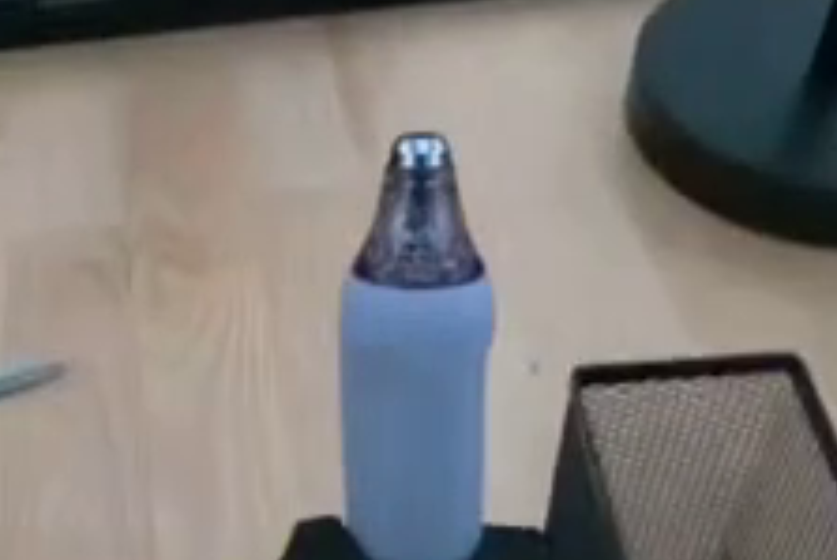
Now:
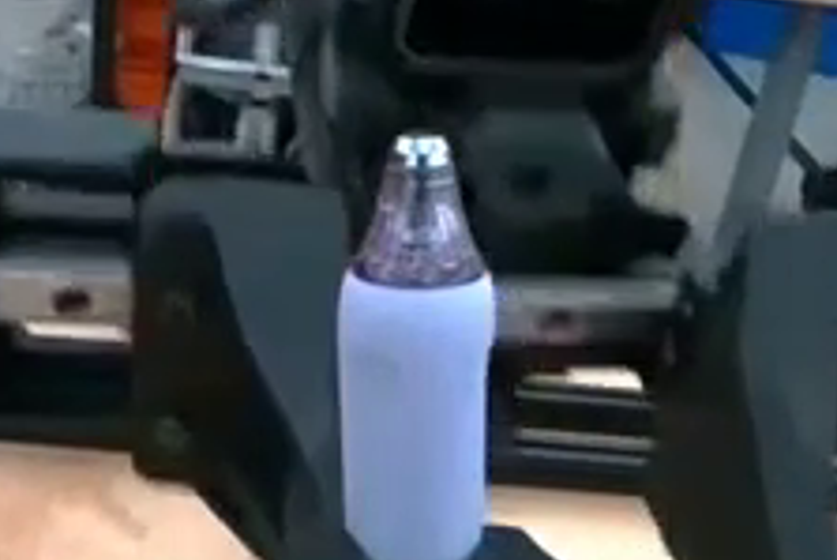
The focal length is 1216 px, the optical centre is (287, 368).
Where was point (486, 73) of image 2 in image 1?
out of view
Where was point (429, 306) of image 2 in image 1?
moved
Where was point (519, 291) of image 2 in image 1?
out of view
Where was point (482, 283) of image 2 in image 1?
moved
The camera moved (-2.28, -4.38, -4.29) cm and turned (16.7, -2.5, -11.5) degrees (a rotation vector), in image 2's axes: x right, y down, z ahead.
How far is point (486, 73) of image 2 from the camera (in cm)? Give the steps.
Match in image 1: out of view, so can't triangulate
Depth by eye ≈ 19.9 cm
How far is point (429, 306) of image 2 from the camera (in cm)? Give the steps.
Match in image 1: it moved, so can't triangulate
Depth by eye ≈ 9.1 cm
